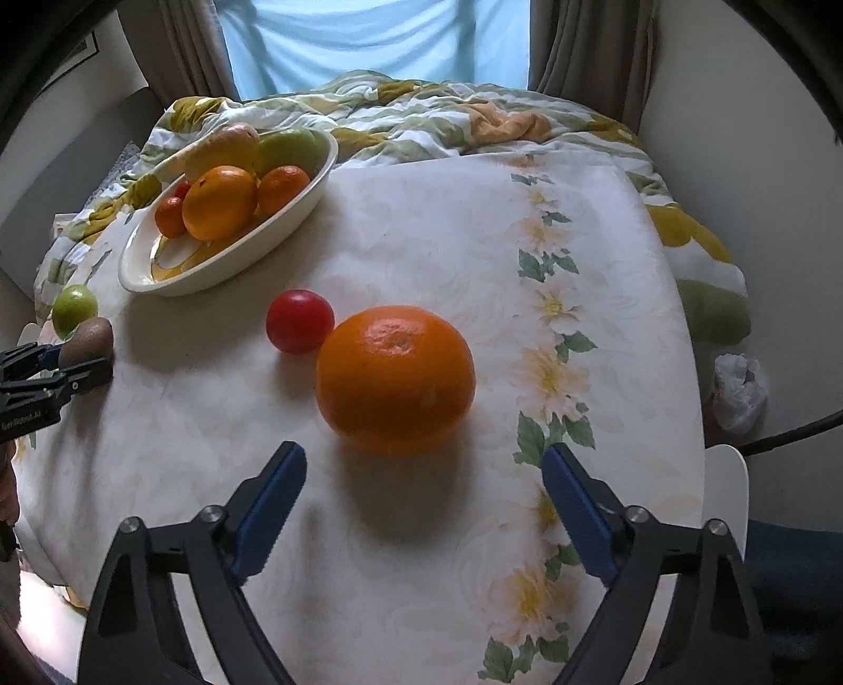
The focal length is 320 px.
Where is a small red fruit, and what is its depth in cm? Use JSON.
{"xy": [300, 317], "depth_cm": 13.6}
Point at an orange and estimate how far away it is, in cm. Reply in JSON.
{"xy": [396, 381], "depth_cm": 9.9}
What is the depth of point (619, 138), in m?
0.598
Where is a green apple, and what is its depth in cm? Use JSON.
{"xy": [291, 146], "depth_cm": 17.7}
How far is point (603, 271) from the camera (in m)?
0.165
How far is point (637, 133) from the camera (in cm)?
77.1
